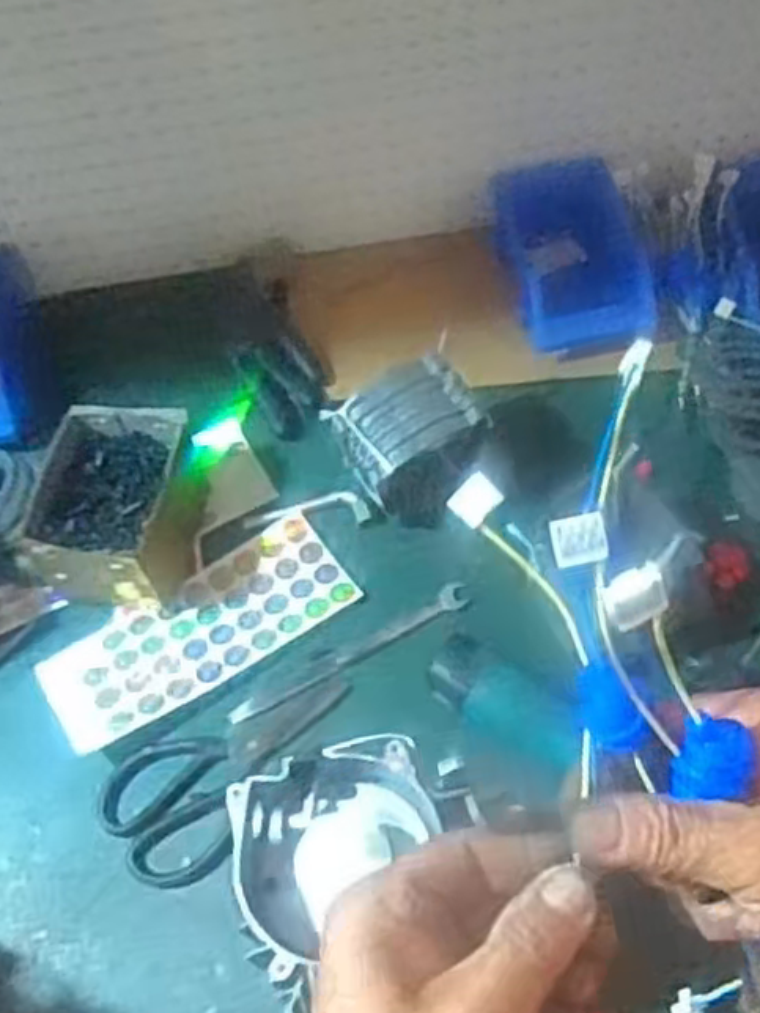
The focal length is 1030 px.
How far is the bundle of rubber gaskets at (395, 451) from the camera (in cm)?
86.1
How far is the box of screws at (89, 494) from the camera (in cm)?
85.8
